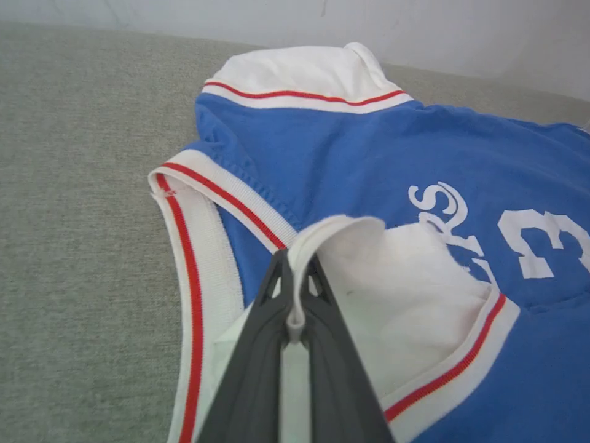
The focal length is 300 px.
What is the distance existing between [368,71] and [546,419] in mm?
254

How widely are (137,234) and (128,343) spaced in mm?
51

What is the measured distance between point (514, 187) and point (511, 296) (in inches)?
3.65

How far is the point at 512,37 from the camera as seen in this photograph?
45.0 cm

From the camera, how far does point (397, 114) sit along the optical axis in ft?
0.735

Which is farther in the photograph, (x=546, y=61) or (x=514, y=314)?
(x=546, y=61)

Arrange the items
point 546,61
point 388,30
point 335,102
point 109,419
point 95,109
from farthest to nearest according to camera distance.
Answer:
1. point 546,61
2. point 388,30
3. point 335,102
4. point 95,109
5. point 109,419

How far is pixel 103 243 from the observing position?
0.488 feet

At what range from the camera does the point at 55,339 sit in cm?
12.5

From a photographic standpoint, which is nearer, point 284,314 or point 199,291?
point 284,314

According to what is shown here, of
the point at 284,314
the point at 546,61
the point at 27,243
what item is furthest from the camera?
the point at 546,61

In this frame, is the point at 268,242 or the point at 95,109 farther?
the point at 95,109

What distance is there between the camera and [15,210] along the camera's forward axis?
0.489 feet

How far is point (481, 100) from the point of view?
0.971 ft

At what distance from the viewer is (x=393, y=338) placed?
0.435 ft

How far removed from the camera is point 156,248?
0.499 feet

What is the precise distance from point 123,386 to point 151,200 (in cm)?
8.9

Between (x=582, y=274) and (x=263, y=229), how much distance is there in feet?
0.680

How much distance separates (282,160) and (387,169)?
0.070m

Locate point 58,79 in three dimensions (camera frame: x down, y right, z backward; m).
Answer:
(-0.099, -0.165, -0.207)

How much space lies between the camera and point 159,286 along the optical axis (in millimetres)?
143

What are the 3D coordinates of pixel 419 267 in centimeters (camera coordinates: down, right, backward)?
(2.3, 6.1, -14.8)

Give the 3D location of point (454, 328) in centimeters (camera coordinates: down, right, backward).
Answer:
(4.9, 7.3, -13.7)
